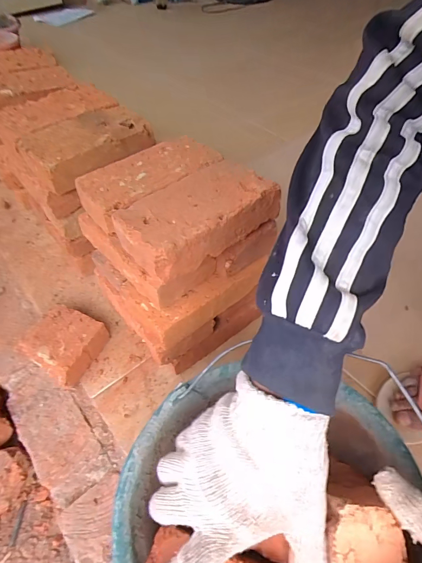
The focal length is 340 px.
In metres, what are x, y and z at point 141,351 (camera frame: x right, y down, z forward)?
(-0.115, 0.115, 0.552)

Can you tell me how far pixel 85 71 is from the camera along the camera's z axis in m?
1.156

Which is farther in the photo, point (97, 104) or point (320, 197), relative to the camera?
point (97, 104)

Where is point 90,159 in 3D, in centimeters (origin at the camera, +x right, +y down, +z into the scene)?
(-16.7, -16.9, 46.5)

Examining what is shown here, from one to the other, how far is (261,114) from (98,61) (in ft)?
1.956

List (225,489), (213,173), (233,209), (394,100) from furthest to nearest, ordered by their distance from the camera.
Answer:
(213,173) → (233,209) → (225,489) → (394,100)

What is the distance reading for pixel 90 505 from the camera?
0.425 meters

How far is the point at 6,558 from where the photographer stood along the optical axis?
1.415ft

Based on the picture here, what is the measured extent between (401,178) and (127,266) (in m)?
0.303

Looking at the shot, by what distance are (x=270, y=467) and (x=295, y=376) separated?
63mm

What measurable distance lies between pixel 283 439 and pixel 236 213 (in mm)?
249

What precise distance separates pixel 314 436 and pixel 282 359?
52 millimetres

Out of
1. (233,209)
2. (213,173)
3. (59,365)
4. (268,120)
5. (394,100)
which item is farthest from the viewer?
(268,120)

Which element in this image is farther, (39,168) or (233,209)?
(39,168)

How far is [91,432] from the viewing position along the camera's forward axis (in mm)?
476

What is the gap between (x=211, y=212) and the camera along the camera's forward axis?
385mm

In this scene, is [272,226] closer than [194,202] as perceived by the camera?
No

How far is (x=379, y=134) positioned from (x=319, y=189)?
0.044m

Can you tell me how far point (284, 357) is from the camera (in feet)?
0.715

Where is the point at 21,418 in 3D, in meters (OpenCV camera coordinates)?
(-0.274, 0.199, 0.486)

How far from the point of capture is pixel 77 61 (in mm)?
1128

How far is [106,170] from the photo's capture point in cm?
45.0

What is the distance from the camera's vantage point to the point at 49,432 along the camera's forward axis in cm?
47.4
